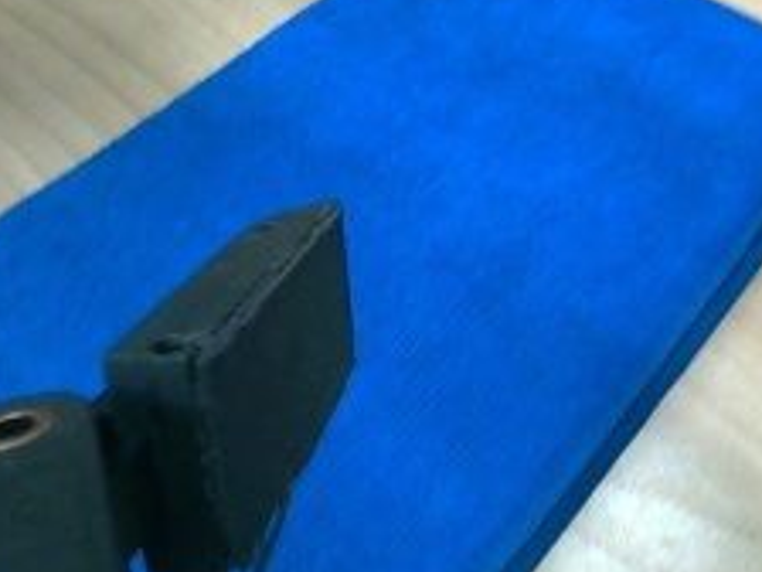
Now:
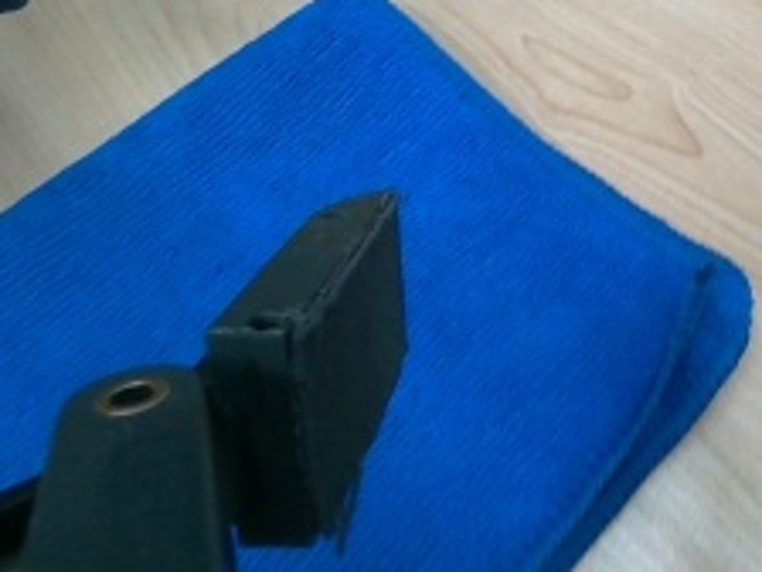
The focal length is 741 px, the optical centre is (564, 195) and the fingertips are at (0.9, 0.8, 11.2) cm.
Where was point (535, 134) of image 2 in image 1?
out of view
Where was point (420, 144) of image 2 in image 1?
out of view
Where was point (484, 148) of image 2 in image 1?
out of view
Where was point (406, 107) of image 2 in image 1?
out of view
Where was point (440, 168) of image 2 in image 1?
[602, 8]
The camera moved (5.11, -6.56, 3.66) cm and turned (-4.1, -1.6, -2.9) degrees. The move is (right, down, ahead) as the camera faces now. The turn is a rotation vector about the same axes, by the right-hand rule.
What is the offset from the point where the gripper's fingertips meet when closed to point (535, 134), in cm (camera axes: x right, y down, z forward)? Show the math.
In image 1: out of view, so can't triangulate
Depth ≈ 18.5 cm
Right of the camera = (x - centre x) × depth / focal length = (535 - 564) × 18.5 / 741 = -0.7 cm
Down from the camera = (y - centre y) × depth / focal length = (134 - 195) × 18.5 / 741 = -1.5 cm
From the fingertips = (right, down, depth) - fingertips = (-0.7, -1.5, 18.5) - (0.9, 0.8, 11.2) = (-1.6, -2.3, 7.3) cm
Would the fingertips close on that exact spot? no
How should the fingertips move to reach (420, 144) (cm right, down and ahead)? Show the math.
In image 1: out of view, so can't triangulate
Depth ≈ 18.6 cm
Right of the camera = (x - centre x) × depth / focal length = (420 - 564) × 18.6 / 741 = -3.6 cm
Down from the camera = (y - centre y) × depth / focal length = (144 - 195) × 18.6 / 741 = -1.3 cm
From the fingertips = (right, down, depth) - fingertips = (-3.6, -1.3, 18.6) - (0.9, 0.8, 11.2) = (-4.5, -2.1, 7.4) cm
Would the fingertips close on that exact spot? no
